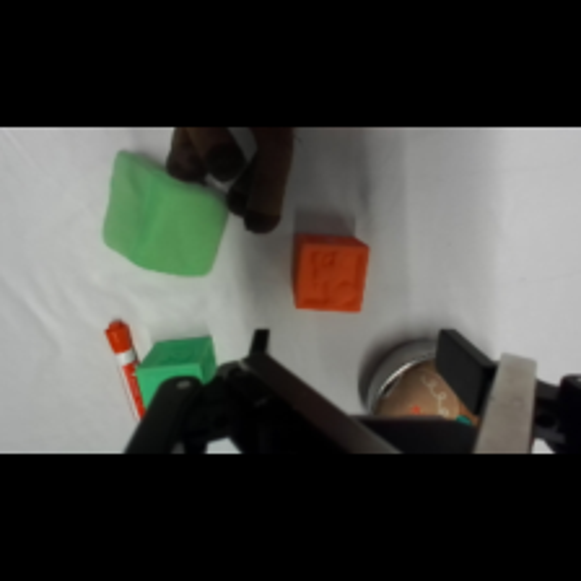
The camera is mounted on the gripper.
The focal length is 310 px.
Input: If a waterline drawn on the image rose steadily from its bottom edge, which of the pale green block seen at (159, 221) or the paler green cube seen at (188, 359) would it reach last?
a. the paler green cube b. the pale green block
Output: b
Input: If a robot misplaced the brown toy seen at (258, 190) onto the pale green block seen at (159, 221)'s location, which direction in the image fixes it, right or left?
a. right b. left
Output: a
